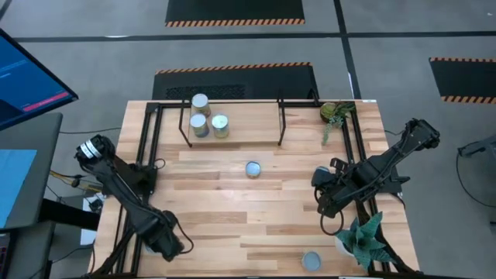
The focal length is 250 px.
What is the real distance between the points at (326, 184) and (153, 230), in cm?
49.8
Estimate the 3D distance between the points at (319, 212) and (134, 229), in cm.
51.5
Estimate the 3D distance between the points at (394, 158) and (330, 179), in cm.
17.7
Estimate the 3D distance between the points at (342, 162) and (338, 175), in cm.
7.4
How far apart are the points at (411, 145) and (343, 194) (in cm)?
21.0
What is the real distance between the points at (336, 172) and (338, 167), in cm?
2.1
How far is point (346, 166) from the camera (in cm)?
77.0
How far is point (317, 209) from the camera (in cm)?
72.8
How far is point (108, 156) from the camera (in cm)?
65.1
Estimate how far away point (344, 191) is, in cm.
61.5
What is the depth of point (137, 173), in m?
0.89
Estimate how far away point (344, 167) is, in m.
0.77
